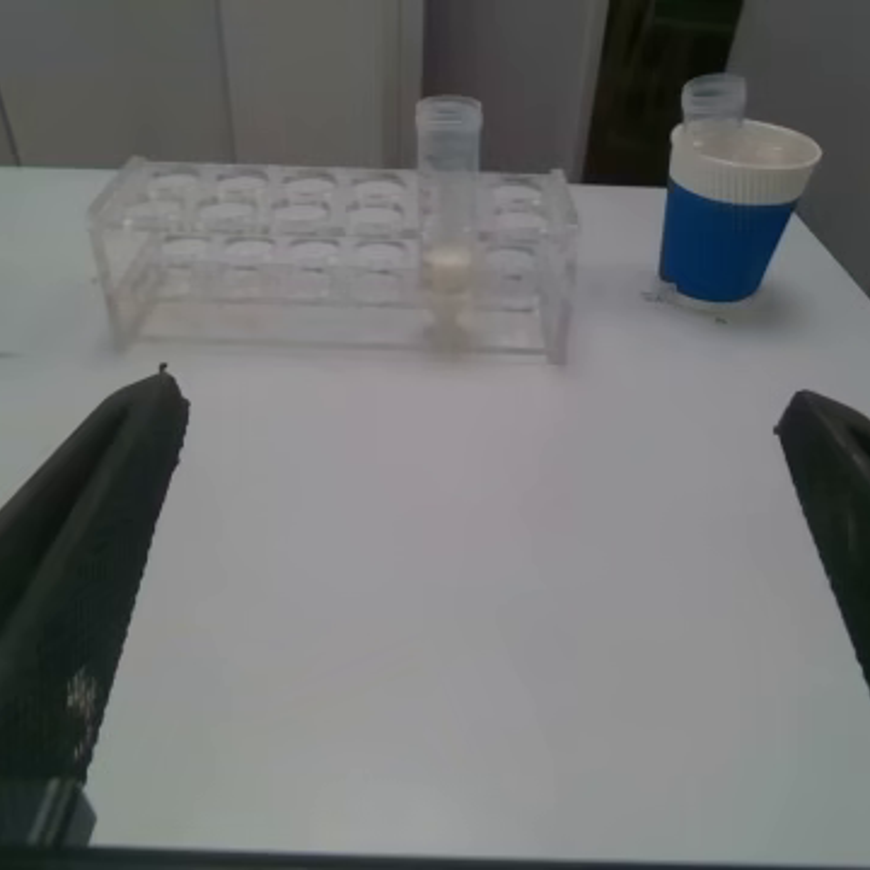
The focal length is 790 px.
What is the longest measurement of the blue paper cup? Estimated 0.10 meters.
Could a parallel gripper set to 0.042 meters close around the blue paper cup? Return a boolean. false
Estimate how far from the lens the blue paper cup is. Depth: 0.40 meters.
